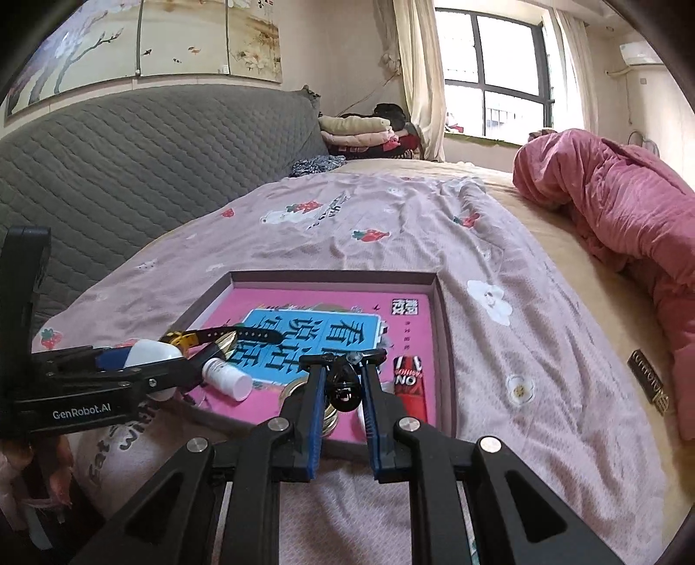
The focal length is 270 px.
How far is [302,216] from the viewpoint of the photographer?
2.086ft

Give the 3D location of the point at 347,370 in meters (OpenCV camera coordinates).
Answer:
(0.001, 0.030, 0.118)

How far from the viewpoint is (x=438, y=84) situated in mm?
1727

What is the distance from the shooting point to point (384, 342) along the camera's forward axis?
0.889ft

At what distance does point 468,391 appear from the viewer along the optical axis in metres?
0.206

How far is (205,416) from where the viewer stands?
0.184m

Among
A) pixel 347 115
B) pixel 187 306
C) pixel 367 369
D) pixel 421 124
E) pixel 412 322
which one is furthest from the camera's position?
pixel 421 124

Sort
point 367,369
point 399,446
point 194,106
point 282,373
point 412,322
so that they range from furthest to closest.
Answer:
point 194,106 > point 412,322 > point 282,373 > point 367,369 > point 399,446

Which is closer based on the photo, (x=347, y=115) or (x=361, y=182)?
(x=361, y=182)

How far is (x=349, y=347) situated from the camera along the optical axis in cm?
26.8

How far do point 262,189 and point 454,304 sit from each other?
2.779ft

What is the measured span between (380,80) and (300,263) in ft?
8.941

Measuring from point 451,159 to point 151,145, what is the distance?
2682mm

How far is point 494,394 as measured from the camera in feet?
0.673

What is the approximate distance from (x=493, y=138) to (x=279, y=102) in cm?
219.7

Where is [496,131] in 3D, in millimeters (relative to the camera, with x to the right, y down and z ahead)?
(1903, -2178, 2428)

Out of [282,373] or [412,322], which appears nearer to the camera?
[282,373]

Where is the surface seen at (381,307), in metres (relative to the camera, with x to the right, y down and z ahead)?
(0.044, 0.004, 0.321)

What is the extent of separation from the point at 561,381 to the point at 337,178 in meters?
0.961

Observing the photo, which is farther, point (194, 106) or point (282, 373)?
point (194, 106)

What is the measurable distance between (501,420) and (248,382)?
226mm

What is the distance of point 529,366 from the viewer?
0.217 meters

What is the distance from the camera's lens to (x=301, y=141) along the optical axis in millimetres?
1390
